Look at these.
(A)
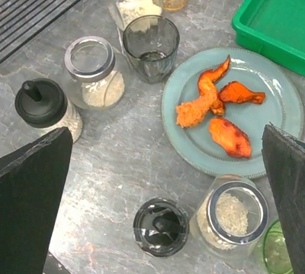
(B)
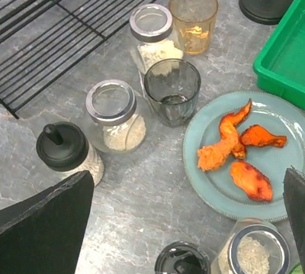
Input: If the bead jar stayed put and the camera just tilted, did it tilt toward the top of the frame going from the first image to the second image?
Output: yes
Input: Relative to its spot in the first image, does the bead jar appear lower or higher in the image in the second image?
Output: lower
